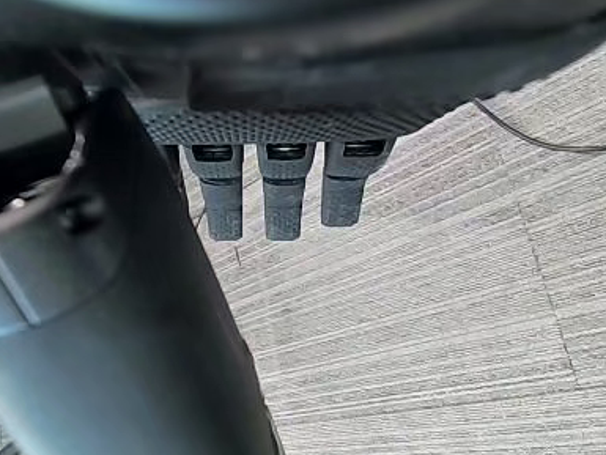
[request] What's the distance to the spot at pixel (320,424) from the camera position?
[reply] 794mm
[request] Looking at this photo, what's the depth of the spot at pixel (595,66)?
[reply] 631mm
[request] I'm trying to figure out if the spot at pixel (369,342) or the spot at pixel (570,254) is closer to the camera. Which?
[reply] the spot at pixel (570,254)
[request] Where along the depth axis is the spot at pixel (211,370), counting from the camera?
[reply] 56mm
[request] Quick one: depth of the spot at pixel (304,413)?
[reply] 817mm
[request] How far is the spot at pixel (279,199) from me, looking through this camera?
[reply] 168mm
